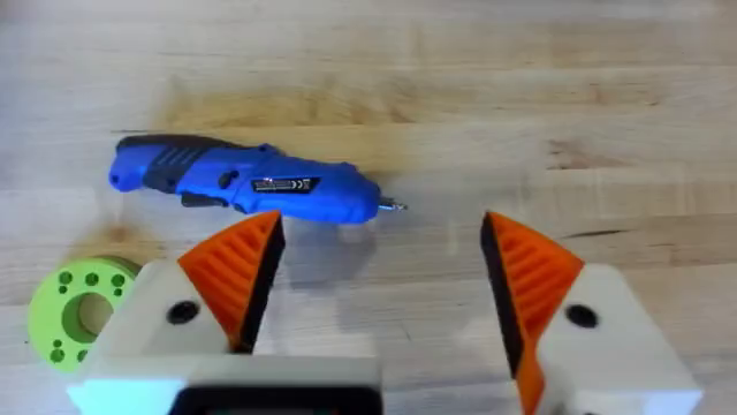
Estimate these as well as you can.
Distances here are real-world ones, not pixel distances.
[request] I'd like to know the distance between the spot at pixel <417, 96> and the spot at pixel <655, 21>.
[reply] approximately 9.3 in
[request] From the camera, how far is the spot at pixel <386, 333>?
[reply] approximately 13.9 in
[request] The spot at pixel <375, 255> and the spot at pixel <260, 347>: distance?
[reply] approximately 4.8 in
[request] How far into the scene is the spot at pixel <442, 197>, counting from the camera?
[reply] approximately 14.3 in
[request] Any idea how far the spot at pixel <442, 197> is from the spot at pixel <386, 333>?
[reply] approximately 4.9 in
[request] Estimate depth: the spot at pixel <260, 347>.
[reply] approximately 13.6 in
